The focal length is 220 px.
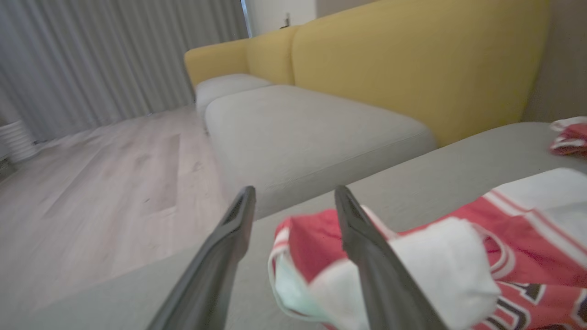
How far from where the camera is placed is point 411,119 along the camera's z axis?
26.27 inches

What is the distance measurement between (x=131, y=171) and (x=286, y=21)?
1745mm

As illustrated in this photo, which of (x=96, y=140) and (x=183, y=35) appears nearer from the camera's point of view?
(x=96, y=140)

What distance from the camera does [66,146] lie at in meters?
2.230

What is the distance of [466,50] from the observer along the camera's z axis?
1.737 ft

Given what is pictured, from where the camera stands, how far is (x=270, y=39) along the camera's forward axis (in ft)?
5.453

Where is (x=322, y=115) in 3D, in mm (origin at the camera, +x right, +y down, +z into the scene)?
(92, -190, 713)

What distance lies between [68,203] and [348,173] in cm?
154.9

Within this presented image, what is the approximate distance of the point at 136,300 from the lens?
23.4 centimetres

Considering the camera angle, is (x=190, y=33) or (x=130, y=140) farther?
(x=190, y=33)

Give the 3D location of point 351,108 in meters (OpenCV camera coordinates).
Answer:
(0.201, -0.231, 0.773)

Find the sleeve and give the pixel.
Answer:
(427, 270)

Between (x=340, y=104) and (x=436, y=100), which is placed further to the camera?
(x=340, y=104)

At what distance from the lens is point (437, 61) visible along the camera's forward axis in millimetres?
595

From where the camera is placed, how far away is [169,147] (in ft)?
5.642

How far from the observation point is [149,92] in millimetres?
2870

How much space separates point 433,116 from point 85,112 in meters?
3.648

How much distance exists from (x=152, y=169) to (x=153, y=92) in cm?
201.3
